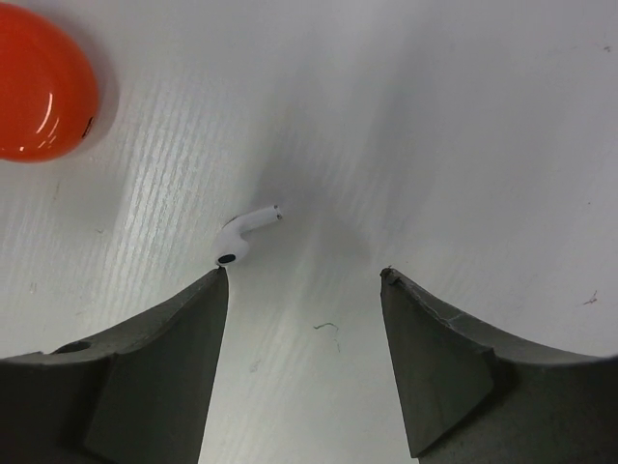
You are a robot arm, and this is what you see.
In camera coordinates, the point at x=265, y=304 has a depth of 16.3 cm.
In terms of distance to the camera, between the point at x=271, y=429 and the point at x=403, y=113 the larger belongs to the point at x=271, y=429.
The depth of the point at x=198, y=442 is 10.9 cm.
